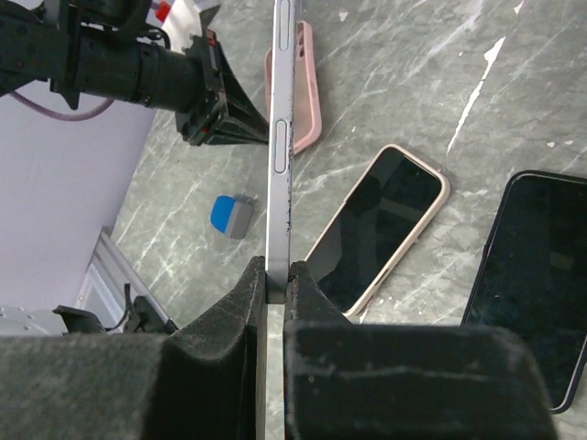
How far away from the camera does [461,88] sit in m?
0.329

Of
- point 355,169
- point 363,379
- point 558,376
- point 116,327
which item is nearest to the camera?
point 363,379

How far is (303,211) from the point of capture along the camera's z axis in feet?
1.383

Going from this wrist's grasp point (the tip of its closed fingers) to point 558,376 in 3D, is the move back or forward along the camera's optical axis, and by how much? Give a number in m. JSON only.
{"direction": "forward", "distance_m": 0.096}

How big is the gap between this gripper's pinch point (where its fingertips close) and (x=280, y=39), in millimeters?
79

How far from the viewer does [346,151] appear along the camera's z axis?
39.7 cm

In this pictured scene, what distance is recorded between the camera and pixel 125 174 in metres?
0.710

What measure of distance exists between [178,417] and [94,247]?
785 millimetres

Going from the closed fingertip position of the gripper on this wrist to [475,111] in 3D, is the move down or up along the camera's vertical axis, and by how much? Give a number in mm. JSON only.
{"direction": "up", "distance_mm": 106}

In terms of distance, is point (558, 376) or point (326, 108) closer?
point (558, 376)

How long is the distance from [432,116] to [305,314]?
29.8cm

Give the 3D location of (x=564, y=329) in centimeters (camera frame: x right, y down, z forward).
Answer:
(17.2, 6.9, 24.7)

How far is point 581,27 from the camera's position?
27.7 centimetres

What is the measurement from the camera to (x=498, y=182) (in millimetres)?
298

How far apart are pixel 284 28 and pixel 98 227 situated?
0.700 metres

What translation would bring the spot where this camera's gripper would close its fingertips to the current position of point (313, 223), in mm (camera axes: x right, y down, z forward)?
(24, -15, 261)

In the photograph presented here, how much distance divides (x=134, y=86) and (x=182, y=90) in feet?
0.143

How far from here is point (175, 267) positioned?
1.847 feet

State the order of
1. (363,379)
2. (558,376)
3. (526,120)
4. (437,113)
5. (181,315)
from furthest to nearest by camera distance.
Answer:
1. (181,315)
2. (437,113)
3. (526,120)
4. (558,376)
5. (363,379)

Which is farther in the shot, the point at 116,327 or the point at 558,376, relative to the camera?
the point at 116,327

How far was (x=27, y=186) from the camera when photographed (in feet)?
2.040

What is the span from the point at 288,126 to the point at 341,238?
25.5 centimetres

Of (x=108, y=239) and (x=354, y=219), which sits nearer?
(x=354, y=219)

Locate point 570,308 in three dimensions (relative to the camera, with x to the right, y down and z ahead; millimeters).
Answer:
(176, 56, 247)

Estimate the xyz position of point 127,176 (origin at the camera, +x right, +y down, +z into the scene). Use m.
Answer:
(-0.297, -0.078, 0.715)

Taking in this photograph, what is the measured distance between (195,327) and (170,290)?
507 millimetres

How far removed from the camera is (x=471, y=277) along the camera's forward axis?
0.984 feet
